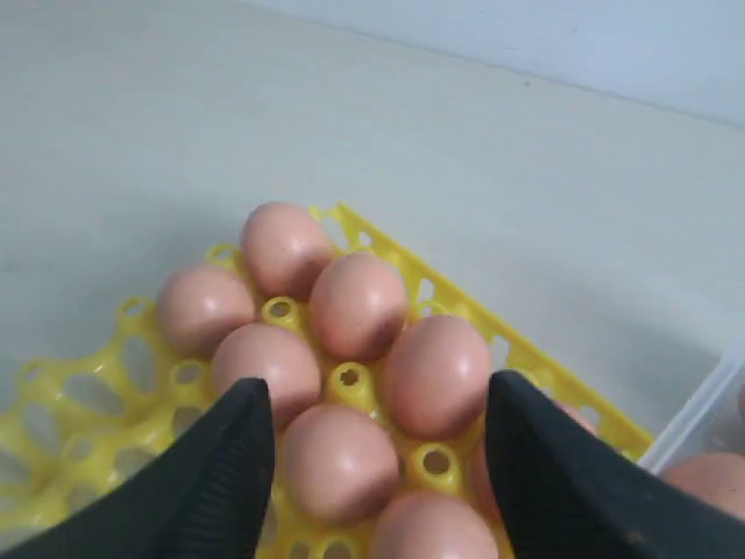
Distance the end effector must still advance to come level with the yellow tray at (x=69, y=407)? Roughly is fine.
The yellow tray at (x=69, y=407) lies ahead of the gripper tips, along the gripper axis, by 107 millimetres.
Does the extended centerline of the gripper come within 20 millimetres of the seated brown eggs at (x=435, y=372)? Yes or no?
No
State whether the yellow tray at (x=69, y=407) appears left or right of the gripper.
Horizontally, the yellow tray at (x=69, y=407) is offset from the gripper to the left.
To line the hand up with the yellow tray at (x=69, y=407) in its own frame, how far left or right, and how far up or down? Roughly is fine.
To line the gripper up with the yellow tray at (x=69, y=407) in its own frame, it should move 127 millimetres left and 71 millimetres down.
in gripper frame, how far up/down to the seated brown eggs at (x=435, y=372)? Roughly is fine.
For the arm to point straight at the seated brown eggs at (x=435, y=372), its up/down shift in the gripper's frame is 39 millimetres down.
